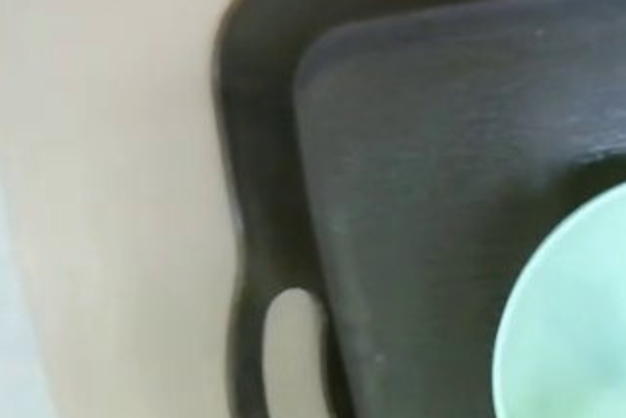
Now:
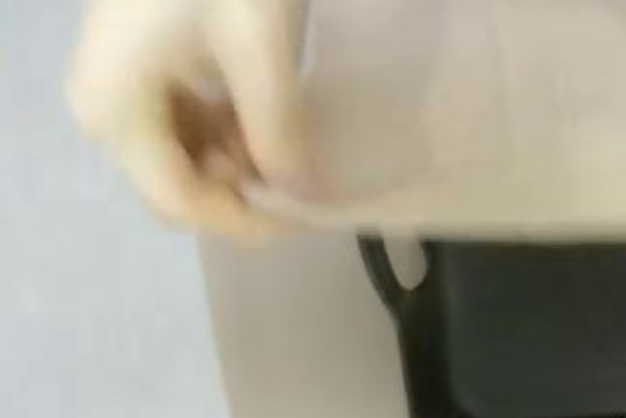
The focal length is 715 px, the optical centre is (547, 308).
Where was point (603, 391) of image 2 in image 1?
out of view
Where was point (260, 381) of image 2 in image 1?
out of view
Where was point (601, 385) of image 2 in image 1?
out of view
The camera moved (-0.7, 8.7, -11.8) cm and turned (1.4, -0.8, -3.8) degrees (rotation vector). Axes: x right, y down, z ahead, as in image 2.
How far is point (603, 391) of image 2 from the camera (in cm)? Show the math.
Same point in image 1: out of view, so can't triangulate
Depth ≈ 39.0 cm
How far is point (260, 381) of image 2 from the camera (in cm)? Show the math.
Same point in image 1: out of view, so can't triangulate
Depth ≈ 39.0 cm
